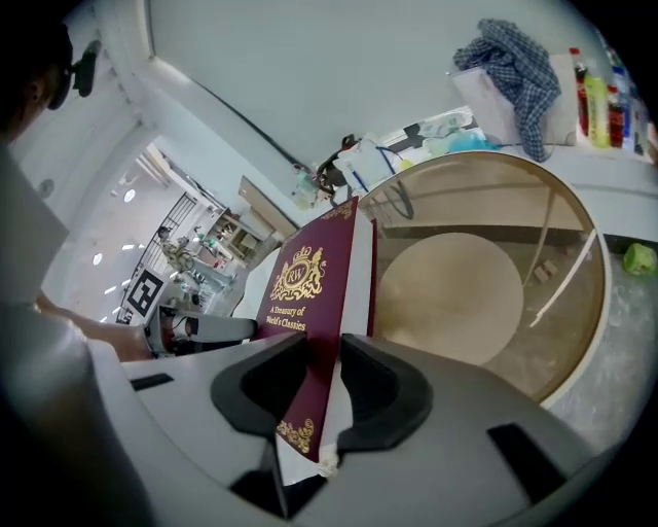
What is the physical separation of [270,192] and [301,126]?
26.05 inches

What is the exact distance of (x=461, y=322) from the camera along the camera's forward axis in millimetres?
324

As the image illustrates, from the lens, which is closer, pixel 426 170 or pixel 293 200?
pixel 426 170

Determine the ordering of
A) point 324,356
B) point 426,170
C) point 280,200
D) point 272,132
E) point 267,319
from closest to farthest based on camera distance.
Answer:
1. point 324,356
2. point 267,319
3. point 426,170
4. point 272,132
5. point 280,200

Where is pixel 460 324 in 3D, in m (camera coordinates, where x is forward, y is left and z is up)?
(0.324, -0.371, -0.183)

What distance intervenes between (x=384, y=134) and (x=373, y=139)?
0.178m

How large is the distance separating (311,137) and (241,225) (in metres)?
1.852

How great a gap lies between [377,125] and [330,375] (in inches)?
36.23

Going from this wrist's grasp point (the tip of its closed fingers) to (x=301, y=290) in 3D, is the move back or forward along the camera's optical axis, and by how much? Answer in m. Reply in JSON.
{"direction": "forward", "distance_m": 0.029}

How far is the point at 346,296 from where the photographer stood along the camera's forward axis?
0.372 feet

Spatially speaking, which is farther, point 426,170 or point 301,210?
point 301,210

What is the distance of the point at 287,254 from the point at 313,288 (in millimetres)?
62

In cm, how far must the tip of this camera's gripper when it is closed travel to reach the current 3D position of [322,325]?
0.8

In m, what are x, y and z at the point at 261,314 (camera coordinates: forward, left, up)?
(0.162, 0.070, -0.064)

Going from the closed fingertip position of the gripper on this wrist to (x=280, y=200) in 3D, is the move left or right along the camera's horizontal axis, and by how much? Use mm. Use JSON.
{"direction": "left", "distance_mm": 394}

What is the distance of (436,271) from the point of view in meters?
0.453

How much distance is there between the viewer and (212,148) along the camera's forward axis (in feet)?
3.672

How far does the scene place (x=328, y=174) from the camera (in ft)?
3.219

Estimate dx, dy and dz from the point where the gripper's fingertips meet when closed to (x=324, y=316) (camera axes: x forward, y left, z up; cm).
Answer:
(0.8, -0.7, 0.8)

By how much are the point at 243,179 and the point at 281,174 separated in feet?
1.677

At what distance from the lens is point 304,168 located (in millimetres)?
1158

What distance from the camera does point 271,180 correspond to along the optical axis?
1153mm

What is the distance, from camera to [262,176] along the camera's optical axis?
1137mm

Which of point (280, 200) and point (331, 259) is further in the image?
point (280, 200)

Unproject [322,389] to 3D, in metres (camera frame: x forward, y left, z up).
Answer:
(0.095, 0.001, -0.098)

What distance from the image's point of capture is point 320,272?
5.16 inches

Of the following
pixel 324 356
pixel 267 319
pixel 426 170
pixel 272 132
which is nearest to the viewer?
pixel 324 356
